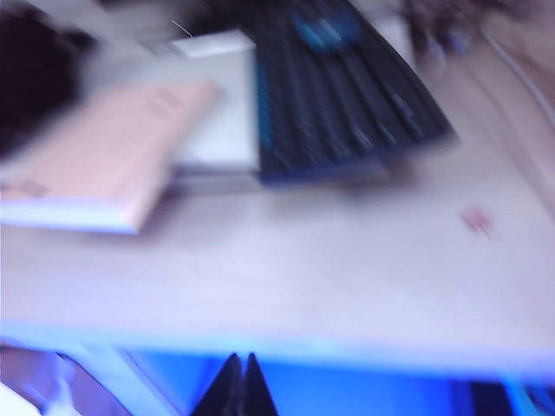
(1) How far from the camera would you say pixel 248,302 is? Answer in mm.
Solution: Around 290 mm.
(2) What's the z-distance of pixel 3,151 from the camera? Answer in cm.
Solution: Pixel 3,151 sits about 46.5 cm away.
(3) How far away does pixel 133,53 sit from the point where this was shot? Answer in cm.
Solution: Maybe 70.3 cm.
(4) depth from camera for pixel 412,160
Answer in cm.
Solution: I'd say 37.2 cm.
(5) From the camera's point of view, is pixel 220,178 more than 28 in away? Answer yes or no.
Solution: no
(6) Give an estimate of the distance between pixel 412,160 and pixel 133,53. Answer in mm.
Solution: My estimate is 557 mm.
